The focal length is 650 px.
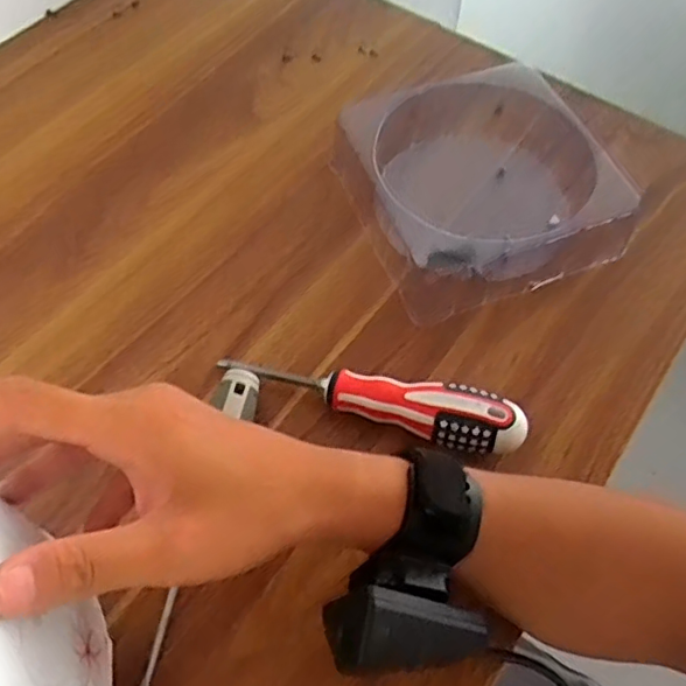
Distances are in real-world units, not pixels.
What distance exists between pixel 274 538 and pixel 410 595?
70 millimetres

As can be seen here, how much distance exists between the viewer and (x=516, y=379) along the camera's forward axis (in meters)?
0.428

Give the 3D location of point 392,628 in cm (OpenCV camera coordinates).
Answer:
(2.0, 11.6, 26.6)

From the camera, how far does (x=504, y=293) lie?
450mm

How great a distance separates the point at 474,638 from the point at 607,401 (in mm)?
192

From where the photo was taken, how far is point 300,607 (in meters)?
0.344

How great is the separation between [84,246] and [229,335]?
0.423 feet

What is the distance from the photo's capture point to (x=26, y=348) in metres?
0.422

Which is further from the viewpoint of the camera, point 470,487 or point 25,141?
point 25,141

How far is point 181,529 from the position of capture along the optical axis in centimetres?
23.1

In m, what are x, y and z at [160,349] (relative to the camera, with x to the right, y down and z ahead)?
(-0.120, 0.004, 0.429)

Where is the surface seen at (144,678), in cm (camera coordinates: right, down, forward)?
(-9.8, 16.6, 32.4)

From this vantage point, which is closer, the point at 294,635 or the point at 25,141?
the point at 294,635

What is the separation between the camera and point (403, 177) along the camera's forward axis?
0.515 meters

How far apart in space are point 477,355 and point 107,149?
0.325 m

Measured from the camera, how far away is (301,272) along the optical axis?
46.2 cm

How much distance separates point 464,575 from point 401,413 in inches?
3.84

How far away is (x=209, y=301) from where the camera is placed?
45.1 centimetres

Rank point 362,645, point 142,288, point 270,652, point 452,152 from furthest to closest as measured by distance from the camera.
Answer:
point 452,152, point 142,288, point 270,652, point 362,645

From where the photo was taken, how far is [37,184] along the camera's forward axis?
19.48 inches

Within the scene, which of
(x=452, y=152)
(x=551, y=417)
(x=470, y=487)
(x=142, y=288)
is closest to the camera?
(x=470, y=487)

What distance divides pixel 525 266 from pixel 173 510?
1.018ft
